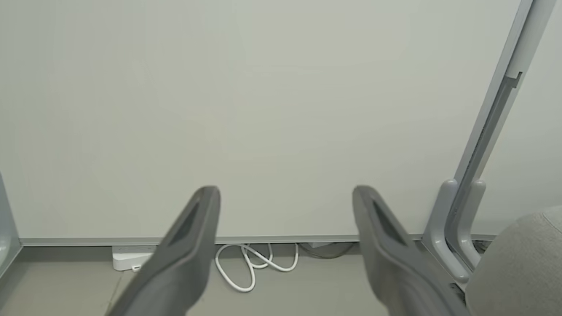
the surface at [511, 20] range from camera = 667 millimeters
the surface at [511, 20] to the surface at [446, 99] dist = 186 millimeters
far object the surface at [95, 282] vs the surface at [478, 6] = the surface at [95, 282]
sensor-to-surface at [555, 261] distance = 472 millimeters
